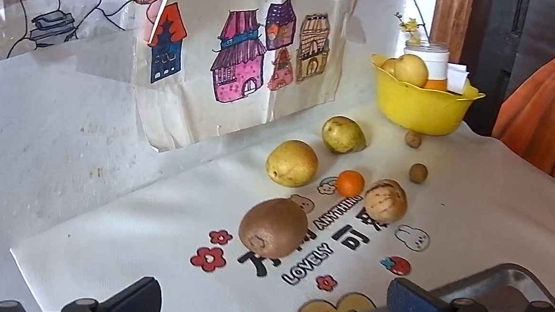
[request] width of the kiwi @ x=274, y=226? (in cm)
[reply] Close to 5.2 cm.
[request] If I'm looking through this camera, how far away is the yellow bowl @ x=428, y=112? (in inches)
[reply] The yellow bowl @ x=428, y=112 sits about 21.4 in away.
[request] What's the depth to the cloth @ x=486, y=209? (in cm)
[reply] 43.0 cm from the camera.
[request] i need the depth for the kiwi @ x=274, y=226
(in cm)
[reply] That's 29.8 cm.
